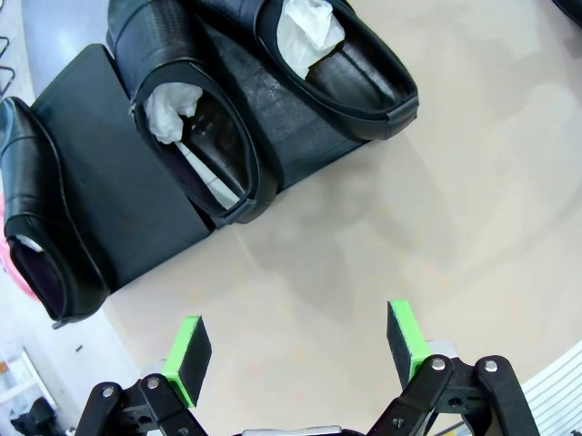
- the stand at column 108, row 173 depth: 31.1 cm
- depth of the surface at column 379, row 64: 21.6 cm
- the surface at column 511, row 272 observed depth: 33.6 cm
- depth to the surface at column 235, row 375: 40.0 cm
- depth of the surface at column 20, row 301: 160.7 cm
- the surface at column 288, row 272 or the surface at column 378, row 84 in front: the surface at column 378, row 84
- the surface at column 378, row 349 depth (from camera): 36.8 cm
